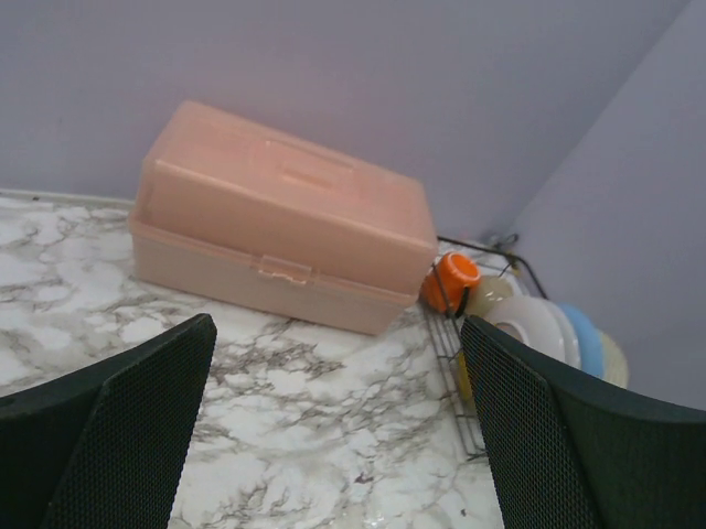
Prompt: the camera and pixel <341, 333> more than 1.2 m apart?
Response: No

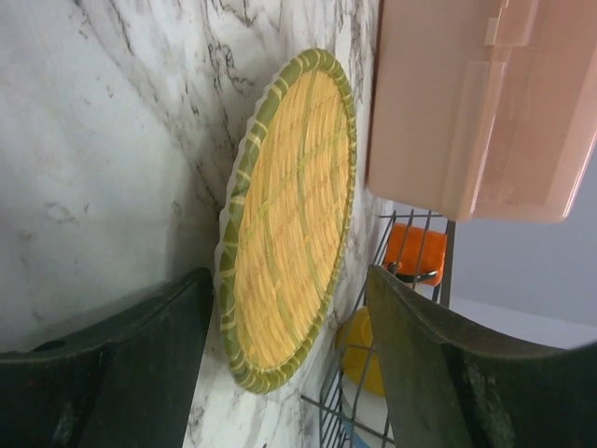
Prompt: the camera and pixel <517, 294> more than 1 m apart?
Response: No

